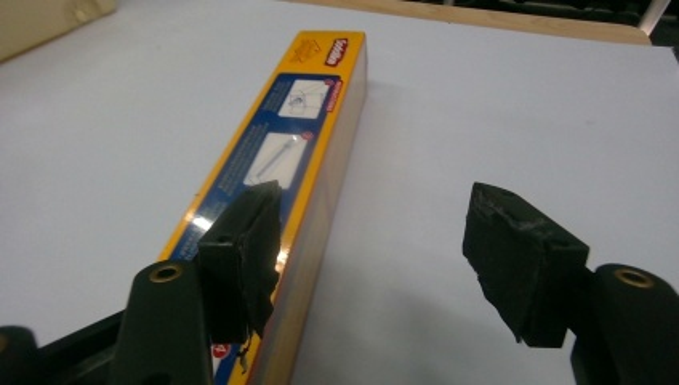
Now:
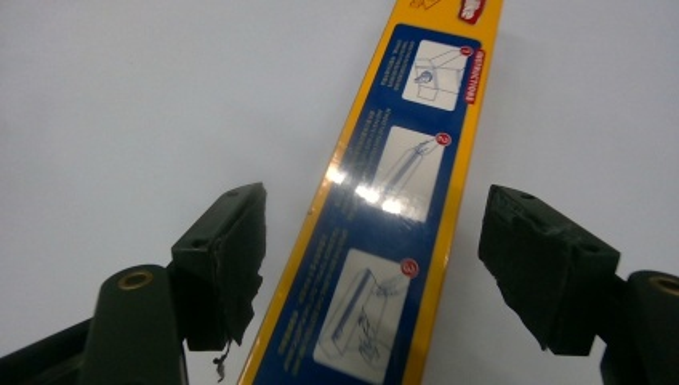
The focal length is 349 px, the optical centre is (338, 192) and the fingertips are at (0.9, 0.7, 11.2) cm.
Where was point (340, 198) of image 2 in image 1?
[223, 182]
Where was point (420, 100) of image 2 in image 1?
[291, 115]
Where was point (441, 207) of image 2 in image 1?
[301, 180]
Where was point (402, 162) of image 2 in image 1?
[274, 154]
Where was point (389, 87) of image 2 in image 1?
[269, 110]
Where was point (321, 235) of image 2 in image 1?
[204, 208]
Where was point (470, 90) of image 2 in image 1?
[329, 104]
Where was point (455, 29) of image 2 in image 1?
[321, 71]
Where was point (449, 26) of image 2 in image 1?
[317, 70]
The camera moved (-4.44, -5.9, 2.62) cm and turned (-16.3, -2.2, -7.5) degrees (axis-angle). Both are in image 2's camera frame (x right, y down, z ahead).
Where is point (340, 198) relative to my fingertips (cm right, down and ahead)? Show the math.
Match in image 1: (223, 182)
Lens distortion: small
With the camera's turn undone = (223, 182) rotated by (16.3, 2.2, 7.5) degrees = (241, 65)
Shift in y = 65 - 198 = -133 px
Pixels from centre = 65 - 192 = -127 px
Depth = (focal length · move down - pixels from centre · move ahead) / shift = (349 · (-5.9) - (-127) · 2.62) / (-133) = (-2059.1 - (-332.74)) / (-133) = -1726.36 / (-133) = 13.0 cm
Right of the camera = (x - centre x) · depth / focal length = (340 - 338) · 13.0 / 349 = 0.1 cm
Down from the camera = (y - centre y) · depth / focal length = (198 - 192) · 13.0 / 349 = 0.2 cm
Offset = (right, down, depth) - fingertips = (0.1, 0.2, 13.0) - (0.9, 0.7, 11.2) = (-0.8, -0.5, 1.8) cm
Between the fingers? no
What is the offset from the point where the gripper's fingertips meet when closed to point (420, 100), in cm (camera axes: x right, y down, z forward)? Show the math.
Match in image 1: (291, 115)
Lens distortion: small
With the camera's turn undone = (291, 115) rotated by (16.3, 2.2, 7.5) degrees = (319, -4)
Shift in y = -4 - 100 = -104 px
Pixels from centre = -4 - 192 = -196 px
Depth = (focal length · move down - pixels from centre · move ahead) / shift = (349 · (-5.9) - (-196) · 2.62) / (-104) = (-2059.1 - (-513.52)) / (-104) = -1545.58 / (-104) = 14.9 cm
Right of the camera = (x - centre x) · depth / focal length = (420 - 338) · 14.9 / 349 = 3.5 cm
Down from the camera = (y - centre y) · depth / focal length = (100 - 192) · 14.9 / 349 = -3.9 cm
Offset = (right, down, depth) - fingertips = (3.5, -3.9, 14.9) - (0.9, 0.7, 11.2) = (2.6, -4.6, 3.7) cm
Between the fingers? no
